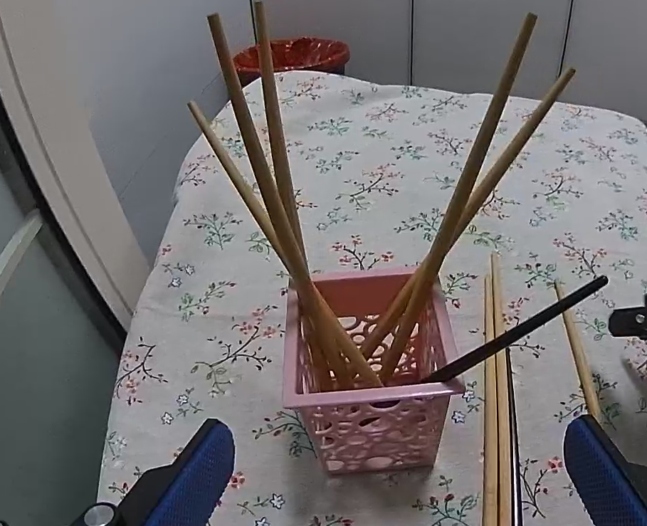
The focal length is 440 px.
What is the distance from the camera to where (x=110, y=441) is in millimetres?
267

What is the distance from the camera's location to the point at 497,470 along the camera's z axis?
224mm

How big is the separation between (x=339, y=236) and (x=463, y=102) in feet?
1.016

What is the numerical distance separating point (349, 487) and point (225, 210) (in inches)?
11.28

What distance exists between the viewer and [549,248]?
1.165 ft

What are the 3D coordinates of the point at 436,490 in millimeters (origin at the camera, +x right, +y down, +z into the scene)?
(63, 133, 225)

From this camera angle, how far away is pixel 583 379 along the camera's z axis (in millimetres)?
258

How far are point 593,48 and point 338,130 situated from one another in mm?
854

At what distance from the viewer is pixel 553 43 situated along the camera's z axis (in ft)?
2.976

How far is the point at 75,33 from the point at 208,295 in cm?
36.8

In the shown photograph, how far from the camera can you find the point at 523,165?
1.457 ft

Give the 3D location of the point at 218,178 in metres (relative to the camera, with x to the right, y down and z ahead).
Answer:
(-0.112, -0.089, 0.446)

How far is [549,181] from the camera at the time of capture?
42.3 cm

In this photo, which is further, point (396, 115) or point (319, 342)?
point (396, 115)

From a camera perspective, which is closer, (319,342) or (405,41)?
(319,342)

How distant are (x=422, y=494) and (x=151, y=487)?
0.193 meters

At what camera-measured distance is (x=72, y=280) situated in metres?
0.305

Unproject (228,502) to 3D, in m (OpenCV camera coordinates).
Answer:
(-0.064, 0.142, 0.235)

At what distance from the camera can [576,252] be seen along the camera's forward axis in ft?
1.140

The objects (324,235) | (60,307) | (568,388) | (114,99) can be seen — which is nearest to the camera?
(568,388)

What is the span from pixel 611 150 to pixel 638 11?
2.416 feet

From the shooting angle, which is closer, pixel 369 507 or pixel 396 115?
pixel 369 507

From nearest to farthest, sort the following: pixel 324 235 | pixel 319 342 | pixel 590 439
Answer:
pixel 590 439, pixel 319 342, pixel 324 235
